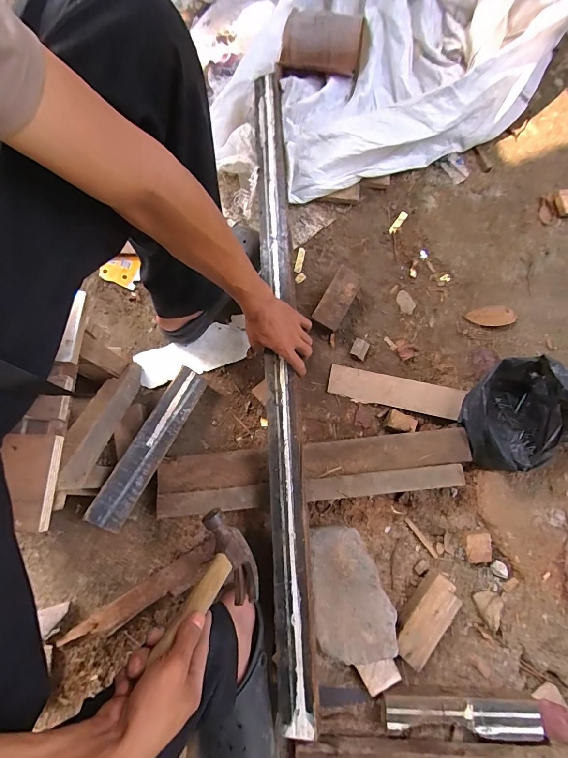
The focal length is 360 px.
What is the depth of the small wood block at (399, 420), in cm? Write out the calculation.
Edges: (386, 416), (416, 428)
Physical size ≈ 6.3 cm
Size in the image = √((416 − 386)² + (428 − 416)²) = 32 px
Depth = focal length × physical size ÷ size in the image = 360 × 6.3 ÷ 32 = 70.9 cm
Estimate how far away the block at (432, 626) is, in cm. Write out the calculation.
Edges: (450, 581), (401, 658)
Physical size ≈ 15.4 cm
Size in the image = √((450 − 401)² + (658 − 581)²) = 91 px
Depth = focal length × physical size ÷ size in the image = 360 × 15.4 ÷ 91 = 60.9 cm
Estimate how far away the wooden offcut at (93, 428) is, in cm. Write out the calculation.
Edges: (132, 363), (57, 491)
Physical size ≈ 24.6 cm
Size in the image = √((132 − 57)² + (491 − 363)²) = 148 px
Depth = focal length × physical size ÷ size in the image = 360 × 24.6 ÷ 148 = 59.8 cm
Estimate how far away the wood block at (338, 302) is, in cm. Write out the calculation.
Edges: (353, 270), (322, 326)
Physical size ≈ 12.9 cm
Size in the image = √((353 − 322)² + (326 − 270)²) = 64 px
Depth = focal length × physical size ÷ size in the image = 360 × 12.9 ÷ 64 = 72.6 cm
